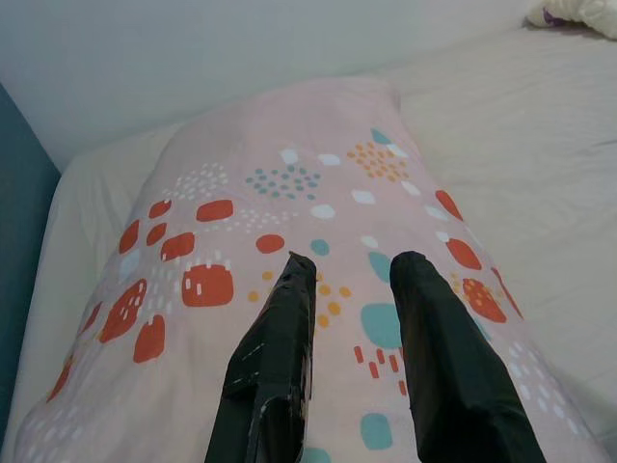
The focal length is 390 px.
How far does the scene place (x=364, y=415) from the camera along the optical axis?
7.60 inches

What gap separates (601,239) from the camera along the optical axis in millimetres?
453

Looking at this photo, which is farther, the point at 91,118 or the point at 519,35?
the point at 519,35

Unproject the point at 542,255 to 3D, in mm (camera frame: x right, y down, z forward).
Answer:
(263, 26, 447)

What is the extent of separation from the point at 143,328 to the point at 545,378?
0.24 meters

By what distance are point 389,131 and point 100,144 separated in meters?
0.70

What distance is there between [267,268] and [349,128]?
203 mm

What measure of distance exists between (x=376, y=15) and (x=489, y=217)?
0.65 metres

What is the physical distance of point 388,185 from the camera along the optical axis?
347mm

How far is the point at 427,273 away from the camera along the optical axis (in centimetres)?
9.3

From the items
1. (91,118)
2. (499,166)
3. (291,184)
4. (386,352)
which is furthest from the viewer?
(91,118)

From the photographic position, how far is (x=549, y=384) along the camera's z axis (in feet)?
0.76

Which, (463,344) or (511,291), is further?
(511,291)

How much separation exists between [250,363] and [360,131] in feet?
1.18

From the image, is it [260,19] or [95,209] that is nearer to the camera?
[95,209]

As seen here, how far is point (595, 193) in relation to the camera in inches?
20.23

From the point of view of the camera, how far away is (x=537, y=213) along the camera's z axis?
50.0cm

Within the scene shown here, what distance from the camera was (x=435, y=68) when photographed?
3.032 feet

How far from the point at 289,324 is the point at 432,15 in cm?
111.0

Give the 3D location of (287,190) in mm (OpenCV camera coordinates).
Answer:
(-19, -34, 327)

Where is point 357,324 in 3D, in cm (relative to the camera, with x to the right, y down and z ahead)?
(2.7, 5.3, 22.6)

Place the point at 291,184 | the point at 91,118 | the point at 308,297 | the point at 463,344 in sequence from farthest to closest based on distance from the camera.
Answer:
the point at 91,118 → the point at 291,184 → the point at 308,297 → the point at 463,344

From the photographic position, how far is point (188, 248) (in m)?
0.28
